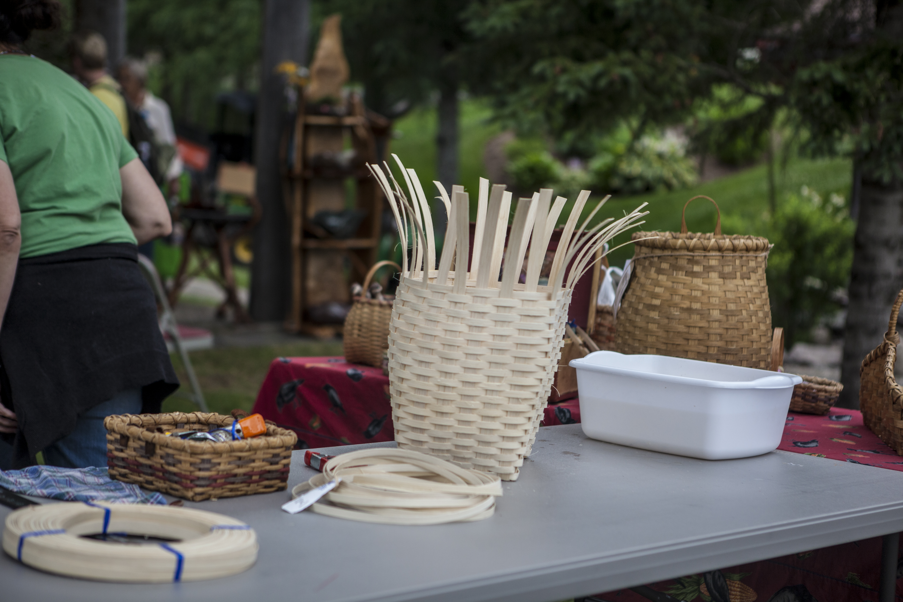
Input: Which of these two is further from the camera: the white paper tag at [622, 286], the white plastic tub at [683, 405]? Answer in a sentence.
Output: Of the white paper tag at [622, 286] and the white plastic tub at [683, 405], the one farther from the camera is the white paper tag.
Input: The flat wooden splint coil at [402, 489] — depth? Round it. Answer in a sentence.
Output: The camera is separated from the flat wooden splint coil at [402, 489] by 6 ft.
Input: Could you tell me how far apart the white paper tag at [622, 286] and the flat wooden splint coil at [402, 489] really are? Round it. Answer in a sentence.
Output: A string stretched from the white paper tag at [622, 286] to the flat wooden splint coil at [402, 489] would measure 3 ft.
